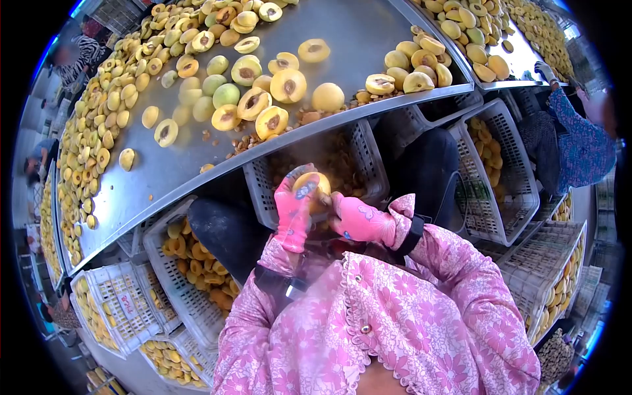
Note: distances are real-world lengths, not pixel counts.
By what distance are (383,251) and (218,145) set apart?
0.419 meters

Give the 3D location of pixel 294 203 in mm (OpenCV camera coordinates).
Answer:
(-41, 7, 313)

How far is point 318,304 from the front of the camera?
0.797ft

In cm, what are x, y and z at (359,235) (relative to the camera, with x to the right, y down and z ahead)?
(6.1, 5.7, 31.1)

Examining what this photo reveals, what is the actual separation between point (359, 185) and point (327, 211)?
401mm

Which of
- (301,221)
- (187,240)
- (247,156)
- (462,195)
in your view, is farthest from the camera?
(462,195)

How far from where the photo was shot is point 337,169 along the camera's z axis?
715 millimetres

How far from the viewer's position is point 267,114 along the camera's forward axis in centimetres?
34.5

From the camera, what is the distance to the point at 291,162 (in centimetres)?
76.3

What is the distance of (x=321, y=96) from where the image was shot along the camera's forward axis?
36.9 cm

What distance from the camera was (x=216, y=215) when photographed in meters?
0.360

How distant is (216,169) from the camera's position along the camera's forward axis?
1.161 feet

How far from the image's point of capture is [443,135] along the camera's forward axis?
0.351 metres

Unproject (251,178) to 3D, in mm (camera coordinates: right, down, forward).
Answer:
(-188, -56, 529)

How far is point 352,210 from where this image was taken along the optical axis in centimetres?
31.8

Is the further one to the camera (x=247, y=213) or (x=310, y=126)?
(x=247, y=213)

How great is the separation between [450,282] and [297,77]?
0.479 meters

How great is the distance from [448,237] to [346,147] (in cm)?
55.3

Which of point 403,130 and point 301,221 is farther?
point 403,130

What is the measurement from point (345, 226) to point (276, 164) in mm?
537

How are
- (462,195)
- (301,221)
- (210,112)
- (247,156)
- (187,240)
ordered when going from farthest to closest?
(462,195) > (187,240) > (210,112) > (247,156) > (301,221)

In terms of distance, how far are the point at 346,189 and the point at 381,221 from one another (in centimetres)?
41.7

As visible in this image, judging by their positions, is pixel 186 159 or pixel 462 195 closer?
pixel 186 159
